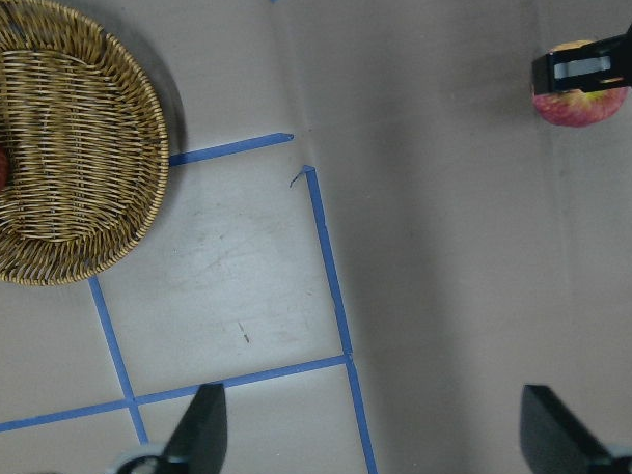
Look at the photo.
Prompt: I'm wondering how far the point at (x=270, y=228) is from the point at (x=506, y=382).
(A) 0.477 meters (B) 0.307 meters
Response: B

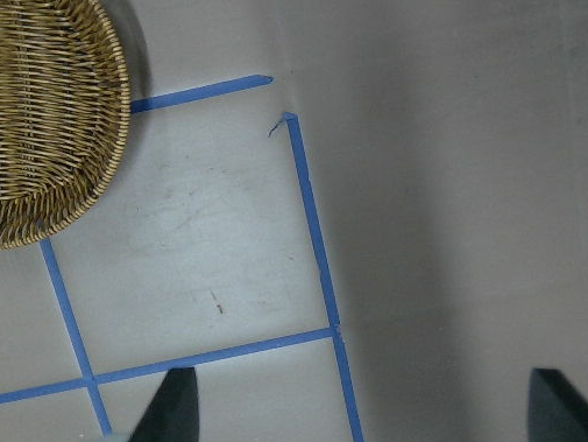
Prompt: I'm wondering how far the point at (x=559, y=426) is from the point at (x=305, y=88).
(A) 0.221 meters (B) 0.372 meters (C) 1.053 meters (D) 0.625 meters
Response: B

